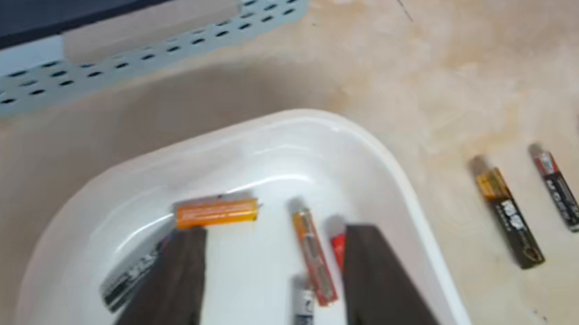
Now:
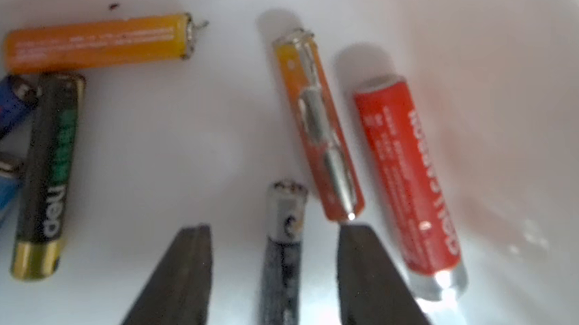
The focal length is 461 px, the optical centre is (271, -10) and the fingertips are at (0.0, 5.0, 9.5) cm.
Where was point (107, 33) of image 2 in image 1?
[222, 207]
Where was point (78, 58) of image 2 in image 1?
[208, 219]
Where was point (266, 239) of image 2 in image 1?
[294, 314]
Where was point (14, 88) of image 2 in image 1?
[179, 233]
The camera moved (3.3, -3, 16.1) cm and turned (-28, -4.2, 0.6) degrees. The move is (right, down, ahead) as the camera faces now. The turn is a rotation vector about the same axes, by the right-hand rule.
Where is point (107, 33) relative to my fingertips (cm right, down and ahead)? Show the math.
Match in image 1: (222, 207)
Lens distortion: small
Corrected for the turn = (222, 207) rotated by (28, 4.2, -0.6) degrees = (261, -33)
Parallax in x = 261 - 107 = 154 px
Pixels from centre = 261 - 271 = -10 px
Depth = (focal length * move right - pixels from centre * move ahead) / parallax = (461 * 3.3 - (-10) * 16.1) / 154 = (1521.3 - (-161)) / 154 = 1682.3 / 154 = 10.9 cm
Right of the camera = (x - centre x) * depth / focal length = (107 - 271) * 10.9 / 461 = -3.9 cm
Down from the camera = (y - centre y) * depth / focal length = (33 - (-10)) * 10.9 / 461 = 1.0 cm
From the fingertips = (right, down, depth) - fingertips = (-3.9, 1.0, 10.9) - (0.0, 5.0, 9.5) = (-3.9, -4.0, 1.4) cm
Would closing now pinch that exact spot? no
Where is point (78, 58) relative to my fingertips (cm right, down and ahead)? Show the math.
Match in image 1: (208, 219)
Lens distortion: small
Corrected for the turn = (208, 219) rotated by (28, 4.2, -0.6) degrees = (249, -23)
Parallax in x = 249 - 78 = 171 px
Pixels from centre = 249 - 271 = -22 px
Depth = (focal length * move right - pixels from centre * move ahead) / parallax = (461 * 3.3 - (-22) * 16.1) / 171 = (1521.3 - (-354.2)) / 171 = 1875.5 / 171 = 11.0 cm
Right of the camera = (x - centre x) * depth / focal length = (78 - 271) * 11.0 / 461 = -4.6 cm
Down from the camera = (y - centre y) * depth / focal length = (58 - (-10)) * 11.0 / 461 = 1.6 cm
From the fingertips = (right, down, depth) - fingertips = (-4.6, 1.6, 11.0) - (0.0, 5.0, 9.5) = (-4.6, -3.4, 1.5) cm
Would closing now pinch that exact spot? no
